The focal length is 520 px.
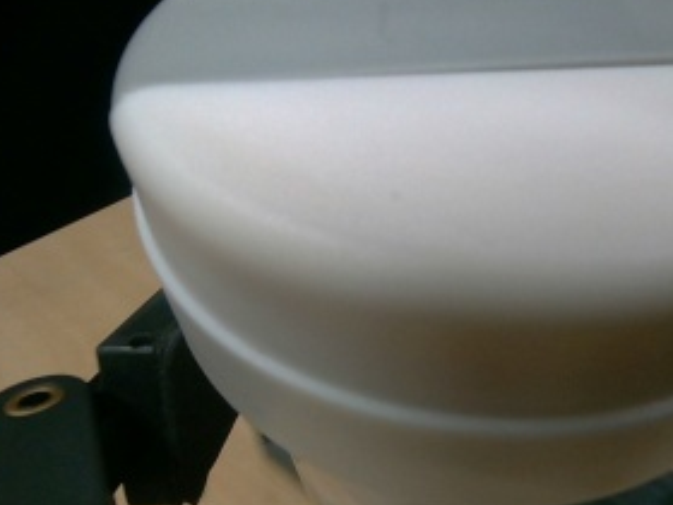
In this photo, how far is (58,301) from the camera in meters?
0.425

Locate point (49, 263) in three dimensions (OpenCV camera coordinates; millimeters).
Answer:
(-241, 9, 472)

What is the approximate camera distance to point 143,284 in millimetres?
430

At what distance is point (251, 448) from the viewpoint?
11.52 inches

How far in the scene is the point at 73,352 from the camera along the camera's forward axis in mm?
378

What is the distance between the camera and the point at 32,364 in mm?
373

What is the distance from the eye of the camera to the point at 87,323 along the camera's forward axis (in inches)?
15.72

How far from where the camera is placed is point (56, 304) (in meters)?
0.423

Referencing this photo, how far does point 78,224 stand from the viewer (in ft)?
1.701

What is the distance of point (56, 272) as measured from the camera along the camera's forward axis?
457 millimetres

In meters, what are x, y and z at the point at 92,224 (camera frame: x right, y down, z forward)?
(-0.226, -0.026, 0.516)
